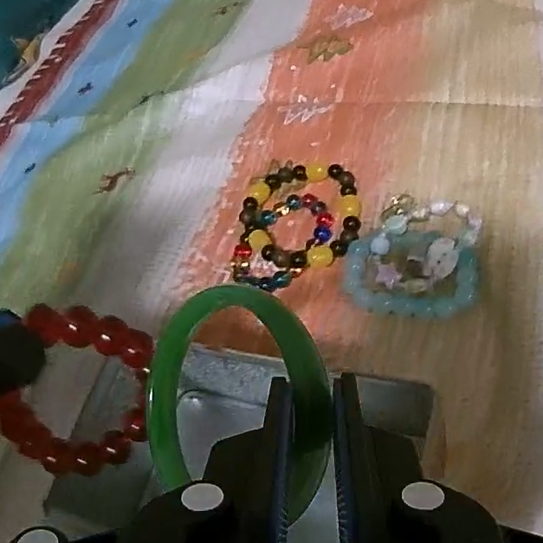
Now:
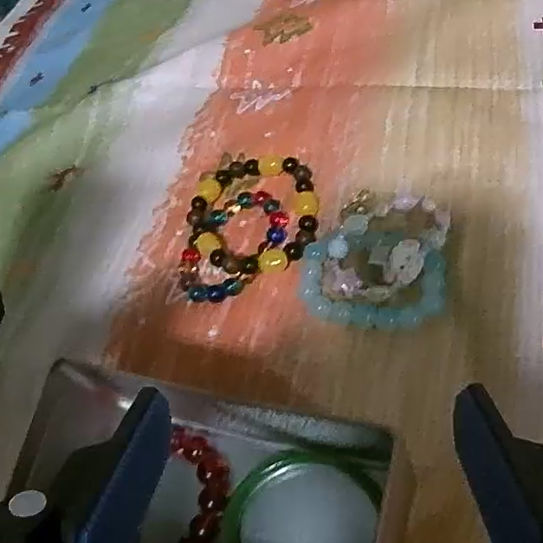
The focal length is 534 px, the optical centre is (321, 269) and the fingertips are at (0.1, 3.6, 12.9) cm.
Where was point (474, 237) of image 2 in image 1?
[502, 238]
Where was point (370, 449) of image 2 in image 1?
[407, 425]
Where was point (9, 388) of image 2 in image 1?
[61, 372]
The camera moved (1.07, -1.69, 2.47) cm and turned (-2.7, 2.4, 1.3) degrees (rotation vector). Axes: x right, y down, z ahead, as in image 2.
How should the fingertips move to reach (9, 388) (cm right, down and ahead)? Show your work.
In image 1: (61, 372)
Lens distortion: too large to triangulate
Depth by eye ≈ 26.5 cm
Right of the camera ≈ -18.0 cm
Down from the camera ≈ 6.9 cm
Offset = (right, down, depth) - fingertips = (-18.0, 6.9, 26.5) - (0.1, 3.6, 12.9) = (-18.1, 3.3, 13.6) cm
Is that point where the fingertips would close? no
